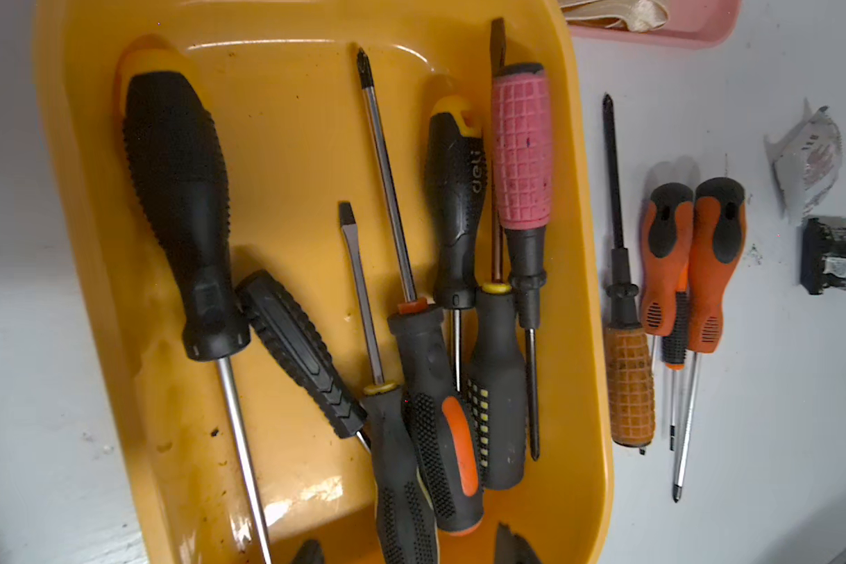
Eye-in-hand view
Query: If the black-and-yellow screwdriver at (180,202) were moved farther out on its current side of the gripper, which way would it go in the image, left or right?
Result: left
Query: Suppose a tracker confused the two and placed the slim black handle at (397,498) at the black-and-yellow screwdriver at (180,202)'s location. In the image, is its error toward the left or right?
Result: left
